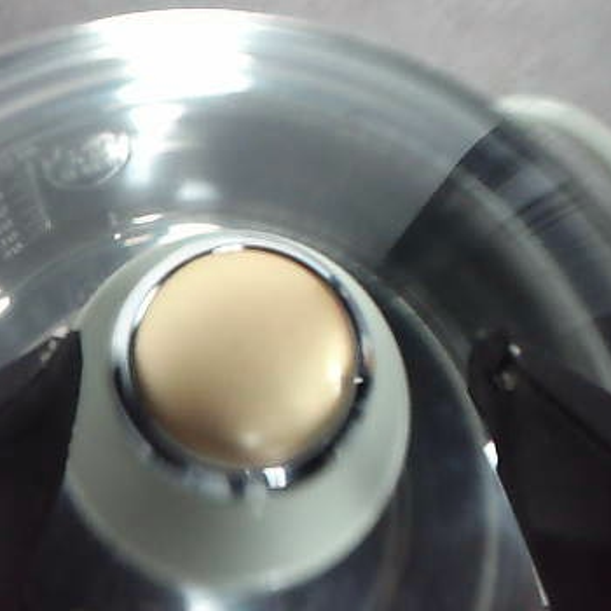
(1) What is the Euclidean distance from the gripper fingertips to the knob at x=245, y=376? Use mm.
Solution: 9
